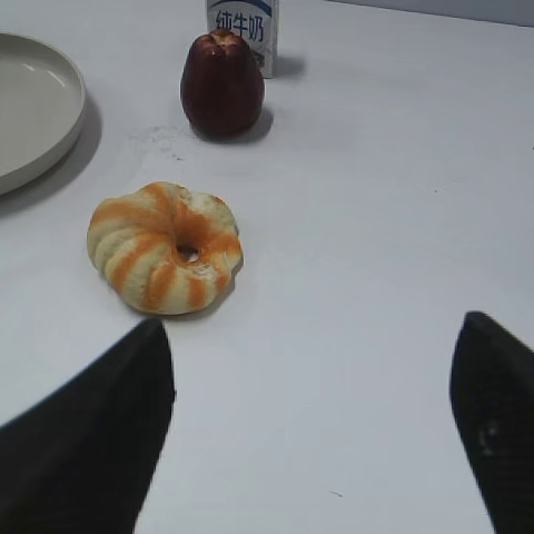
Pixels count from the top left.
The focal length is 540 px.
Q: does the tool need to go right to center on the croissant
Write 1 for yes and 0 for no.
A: 0
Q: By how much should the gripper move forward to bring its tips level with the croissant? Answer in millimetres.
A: About 245 millimetres.
